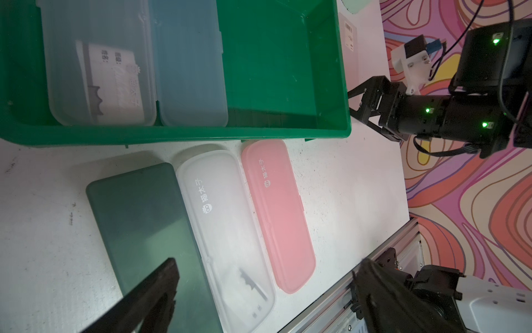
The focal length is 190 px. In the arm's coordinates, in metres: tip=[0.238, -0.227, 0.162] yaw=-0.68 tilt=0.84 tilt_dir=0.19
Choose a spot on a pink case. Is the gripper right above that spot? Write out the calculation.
Pink case: at (266, 164)
Where the gripper would land: (196, 228)
Gap right in the image ≈ 0.095 m
Gap up in the image ≈ 0.072 m
Image right, in the arm's axes = (cos(yaw), sin(yaw)) = (cos(-0.68), sin(-0.68)) = (0.778, -0.629)
Image up, in the arm's axes = (-sin(yaw), cos(yaw)) = (0.629, 0.778)
Move = gap right × image right + gap up × image up = 0.095 × (0.778, -0.629) + 0.072 × (0.629, 0.778) = (0.119, -0.004) m
Goal = tip + move = (0.238, -0.227) + (0.119, -0.004) = (0.357, -0.231) m
Distance to move = √(0.119² + (-0.004)²) = 0.119 m
Lined up (within 0.02 m)? 0.119 ≥ 0.02, so no
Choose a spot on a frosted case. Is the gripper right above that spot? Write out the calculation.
Frosted case: at (209, 175)
Where the gripper would land: (196, 228)
Gap right in the image ≈ 0.014 m
Gap up in the image ≈ 0.055 m
Image right, in the arm's axes = (cos(yaw), sin(yaw)) = (cos(-0.68), sin(-0.68)) = (0.778, -0.629)
Image up, in the arm's axes = (-sin(yaw), cos(yaw)) = (0.629, 0.778)
Move = gap right × image right + gap up × image up = 0.014 × (0.778, -0.629) + 0.055 × (0.629, 0.778) = (0.045, 0.034) m
Goal = tip + move = (0.238, -0.227) + (0.045, 0.034) = (0.283, -0.193) m
Distance to move = √(0.045² + 0.034²) = 0.056 m
Lined up (within 0.02 m)? 0.056 ≥ 0.02, so no
